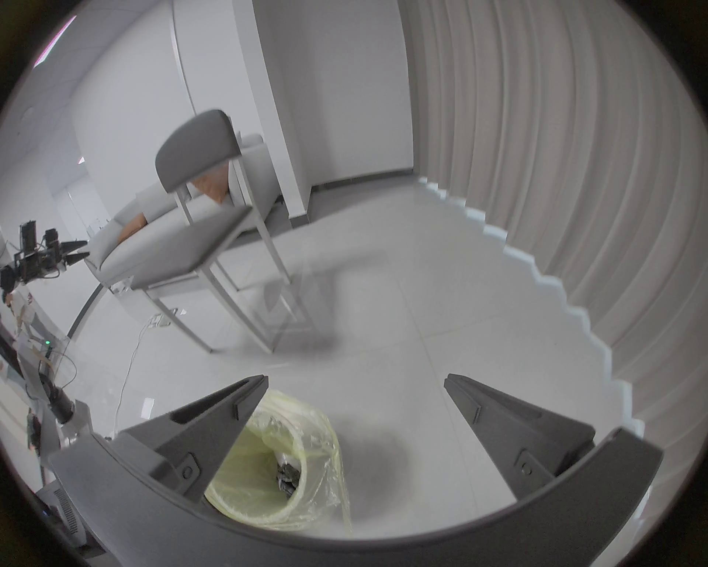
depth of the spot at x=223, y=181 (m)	0.994
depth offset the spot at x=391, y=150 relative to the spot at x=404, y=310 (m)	0.957
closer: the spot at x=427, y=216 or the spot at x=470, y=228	spot at x=470, y=228
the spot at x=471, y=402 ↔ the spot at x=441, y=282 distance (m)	0.787
